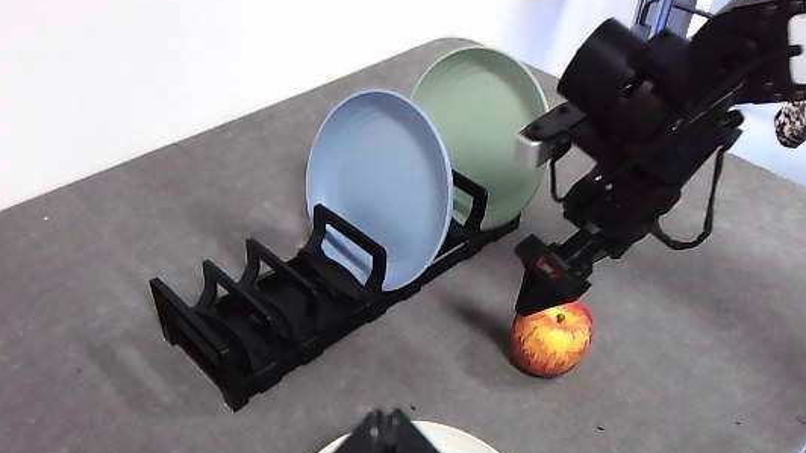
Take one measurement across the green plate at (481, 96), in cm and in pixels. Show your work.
Real size ≈ 18.0 cm
Opposite edges: (454, 52), (532, 196)
Size in pixels = √((532 - 454)² + (196 - 52)²) = 164 px
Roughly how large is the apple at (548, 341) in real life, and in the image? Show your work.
Real size ≈ 7.4 cm
Opposite edges: (510, 351), (591, 331)
Size in pixels = √((591 - 510)² + (351 - 331)²) = 83 px
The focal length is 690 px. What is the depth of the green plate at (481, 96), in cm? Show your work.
Depth = focal length × real size / size in pixels = 690 × 18.0 / 164 = 75.7 cm
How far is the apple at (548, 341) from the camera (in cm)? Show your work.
Depth = focal length × real size / size in pixels = 690 × 7.4 / 83 = 61.5 cm
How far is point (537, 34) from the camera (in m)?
1.387
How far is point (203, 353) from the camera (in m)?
0.621
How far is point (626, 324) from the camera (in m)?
0.702
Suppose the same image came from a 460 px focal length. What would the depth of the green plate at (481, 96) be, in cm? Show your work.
Depth = focal length × real size / size in pixels = 460 × 18.0 / 164 = 50.5 cm
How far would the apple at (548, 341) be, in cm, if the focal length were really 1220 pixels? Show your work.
Depth = focal length × real size / size in pixels = 1220 × 7.4 / 83 = 108.8 cm
